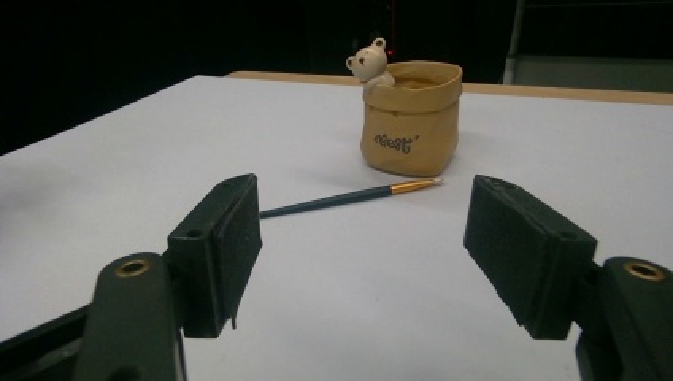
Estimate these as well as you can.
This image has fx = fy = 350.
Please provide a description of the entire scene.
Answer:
A tan, sack-shaped pot with a small white bear at its rim stands on a white tabletop, and a slender dark brush-like implement with a gold-coloured section lies in front of it. Two dark gripper fingers extend into the view from the left and right. The background beyond the table is mostly dark.
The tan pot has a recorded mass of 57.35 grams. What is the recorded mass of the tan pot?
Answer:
The recorded mass of the tan pot is 57.35 grams.
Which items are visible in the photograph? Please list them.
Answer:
Pot, bear figurine, slender brush-like implement, table, gripper fingers
Find out if the tan sack-shaped pot located at (411, 118) is farther than 60 cm from the camera
Reply YES or NO.
Answer:
NO.
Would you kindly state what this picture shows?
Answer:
The picture shows a robotic gripper facing a tan pot with a bear figurine and a slender dark implement on a white table.
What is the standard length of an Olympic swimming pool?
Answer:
50 metres
